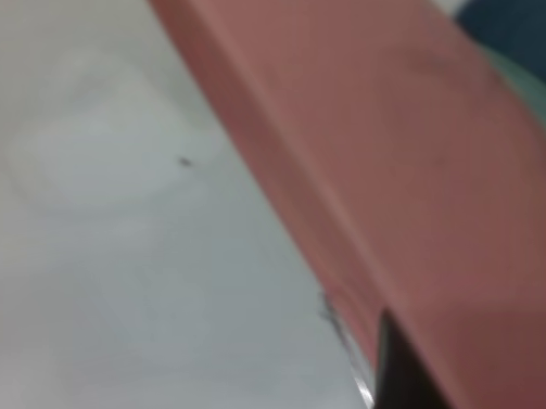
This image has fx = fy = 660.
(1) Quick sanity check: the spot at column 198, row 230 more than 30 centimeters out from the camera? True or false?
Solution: True.
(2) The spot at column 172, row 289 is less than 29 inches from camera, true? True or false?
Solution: True.
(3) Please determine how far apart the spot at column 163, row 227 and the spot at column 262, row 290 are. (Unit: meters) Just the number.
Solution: 0.068
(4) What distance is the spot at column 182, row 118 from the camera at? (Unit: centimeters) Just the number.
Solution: 39.7
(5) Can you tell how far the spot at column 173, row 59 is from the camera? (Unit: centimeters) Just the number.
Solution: 41.4
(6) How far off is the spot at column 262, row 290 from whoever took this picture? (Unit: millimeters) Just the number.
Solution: 351
